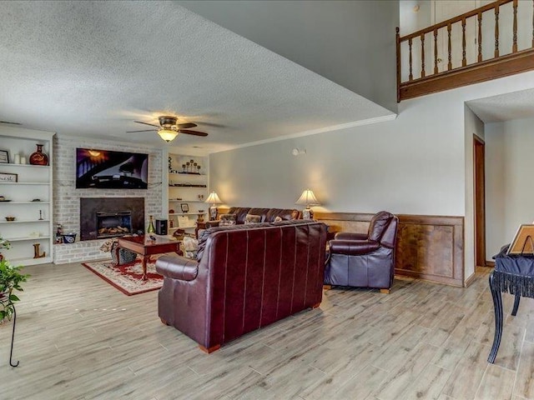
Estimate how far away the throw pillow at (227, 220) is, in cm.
681.2
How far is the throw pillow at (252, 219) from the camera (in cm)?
640.2
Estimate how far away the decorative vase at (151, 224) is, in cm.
533.2
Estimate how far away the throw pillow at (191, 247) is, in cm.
375.8
